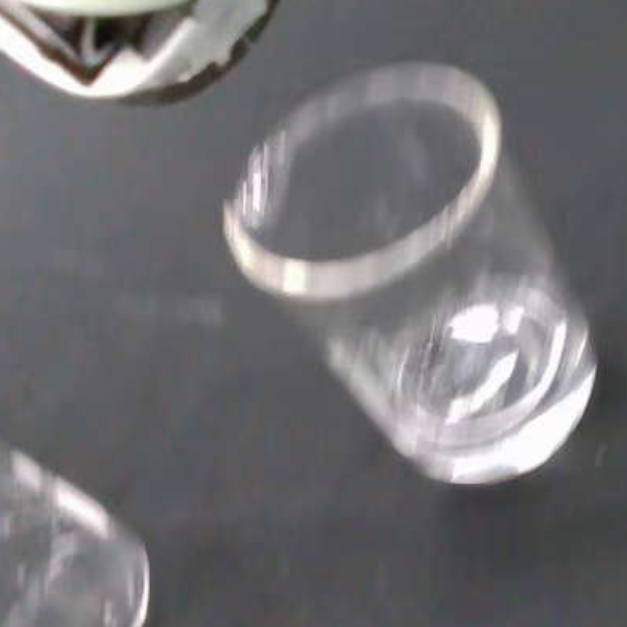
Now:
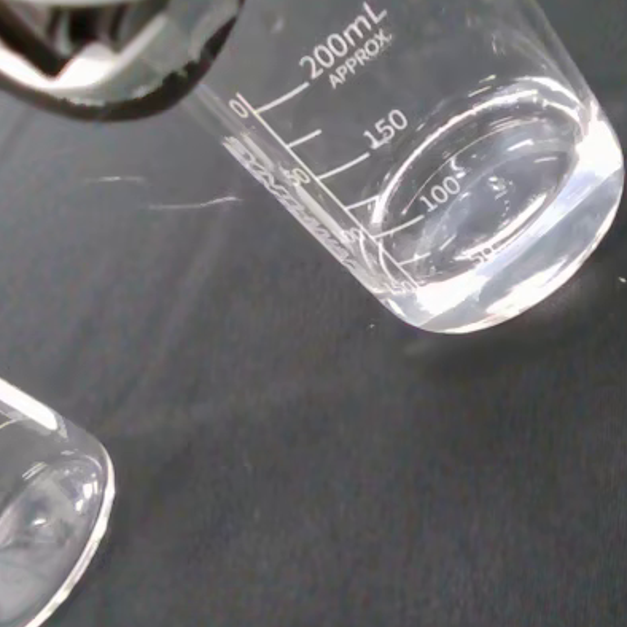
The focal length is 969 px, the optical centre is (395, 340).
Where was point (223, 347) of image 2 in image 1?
[237, 454]
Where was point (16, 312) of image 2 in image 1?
out of view
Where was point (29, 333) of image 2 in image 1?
[3, 405]
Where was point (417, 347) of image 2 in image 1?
[431, 484]
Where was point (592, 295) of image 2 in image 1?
[576, 463]
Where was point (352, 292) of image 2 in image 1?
[362, 423]
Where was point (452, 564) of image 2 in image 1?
out of view
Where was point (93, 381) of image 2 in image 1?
[94, 466]
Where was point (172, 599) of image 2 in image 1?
out of view
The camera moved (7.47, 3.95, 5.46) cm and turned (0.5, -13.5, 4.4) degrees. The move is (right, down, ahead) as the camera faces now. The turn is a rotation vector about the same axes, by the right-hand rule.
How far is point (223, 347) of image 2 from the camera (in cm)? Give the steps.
In image 1: (237, 454)
Lens distortion: small
Corrected for the turn = (237, 454) rotated by (-0.5, 13.5, -4.4) degrees = (476, 464)
Parallax in x = 476 - 223 = 253 px
Pixels from centre = 476 - 395 = 81 px
Depth = (focal length * move right - pixels from centre * move ahead) / parallax = (969 * 7.47 - 81 * 5.46) / 253 = (7238.43 - 442.26) / 253 = 6796.17 / 253 = 26.9 cm
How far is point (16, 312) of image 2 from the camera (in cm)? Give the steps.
In image 1: out of view, so can't triangulate
Estimated depth: about 37.4 cm
